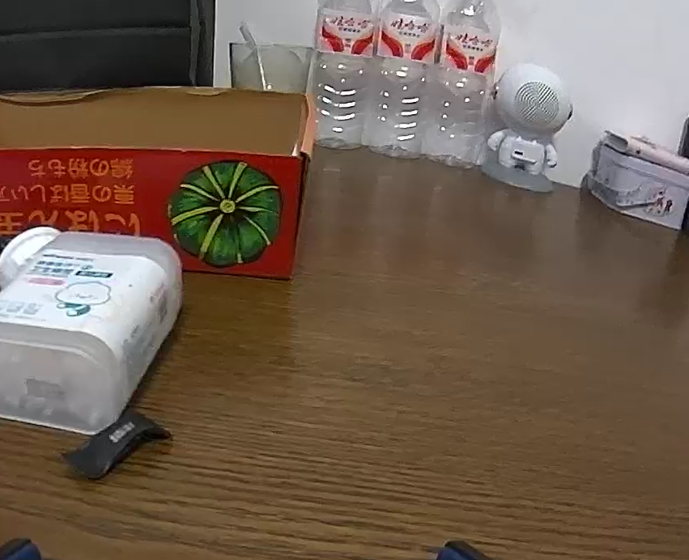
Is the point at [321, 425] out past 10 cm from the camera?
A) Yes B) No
A)
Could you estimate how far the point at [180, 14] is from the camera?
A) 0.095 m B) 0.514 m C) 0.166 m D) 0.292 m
B)
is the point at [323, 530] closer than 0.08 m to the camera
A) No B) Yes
A)
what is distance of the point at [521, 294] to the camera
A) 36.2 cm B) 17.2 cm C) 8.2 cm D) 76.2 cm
A)
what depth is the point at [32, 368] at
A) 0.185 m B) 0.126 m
A)
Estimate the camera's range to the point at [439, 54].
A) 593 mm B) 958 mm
A)
